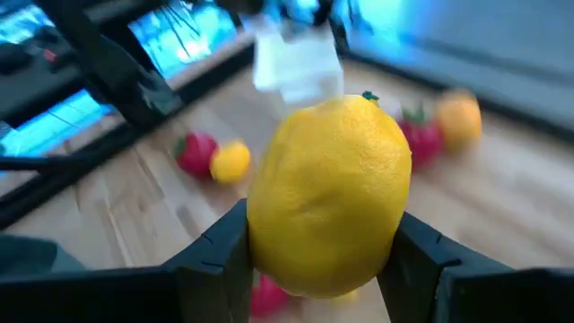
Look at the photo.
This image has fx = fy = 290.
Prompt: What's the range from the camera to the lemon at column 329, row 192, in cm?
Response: About 7.4 centimetres.

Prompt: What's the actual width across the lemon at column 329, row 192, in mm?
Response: I'd put it at 42 millimetres.

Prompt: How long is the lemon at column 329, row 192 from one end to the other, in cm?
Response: 5.9 centimetres end to end.

